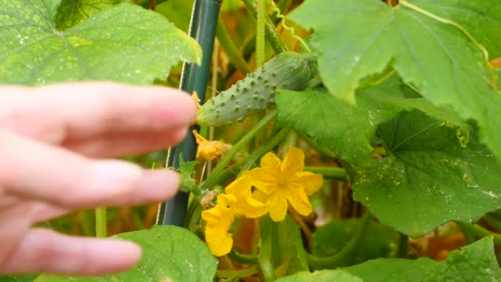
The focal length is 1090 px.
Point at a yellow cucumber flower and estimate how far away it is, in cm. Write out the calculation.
Location: (228, 214)
Edges: (209, 247), (250, 181)
Apparent size = sqrt((250 - 209)^2 + (247 - 181)^2) = 78 px
Actual size: about 4.1 cm
Depth = focal length * actual size / apparent size = 1090 * 4.1 / 78 = 57.3 cm
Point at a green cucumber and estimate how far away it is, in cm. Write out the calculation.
Location: (257, 89)
Edges: (197, 123), (311, 58)
Apparent size = sqrt((311 - 197)^2 + (123 - 58)^2) = 131 px
Actual size: about 7.0 cm
Depth = focal length * actual size / apparent size = 1090 * 7.0 / 131 = 58.2 cm
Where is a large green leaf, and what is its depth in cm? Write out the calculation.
Location: (355, 119)
Edges: (279, 119), (456, 114)
Apparent size = sqrt((456 - 279)^2 + (119 - 114)^2) = 177 px
Actual size: about 9.2 cm
Depth = focal length * actual size / apparent size = 1090 * 9.2 / 177 = 56.7 cm
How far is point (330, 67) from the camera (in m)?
0.48
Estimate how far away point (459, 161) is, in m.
0.63
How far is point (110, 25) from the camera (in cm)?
56.2
